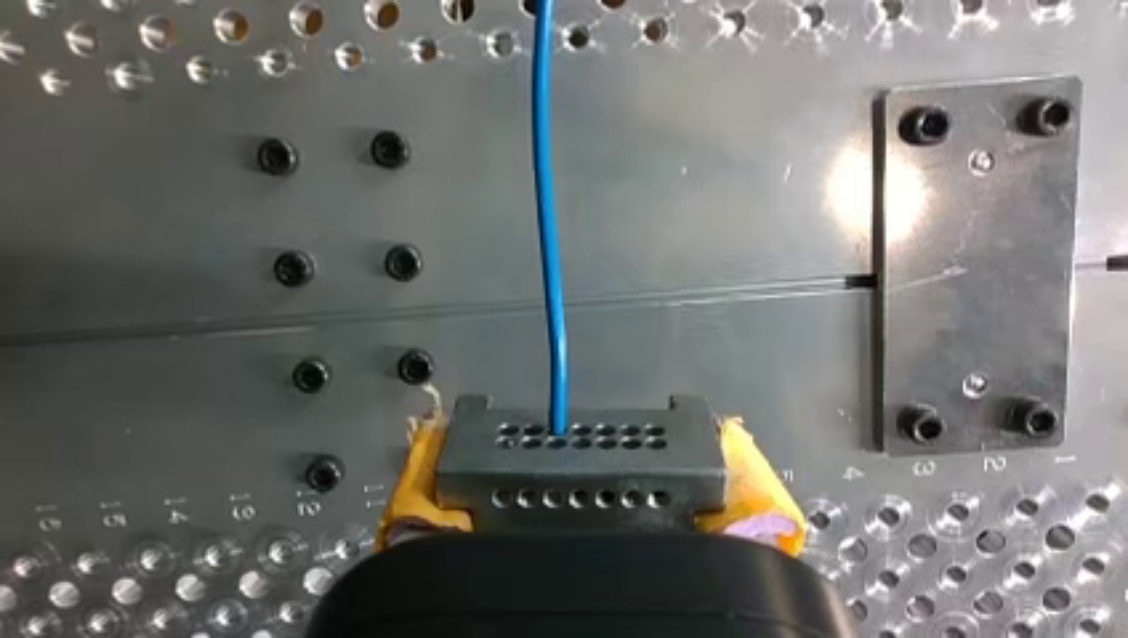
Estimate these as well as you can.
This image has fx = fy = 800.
The bolted metal plate at (977,139) is at a depth of 21 centimeters.
In the real world, the longest dimension of the bolted metal plate at (977,139) is about 10 centimeters.
Measured across, the bolted metal plate at (977,139) comes to 5 centimeters.
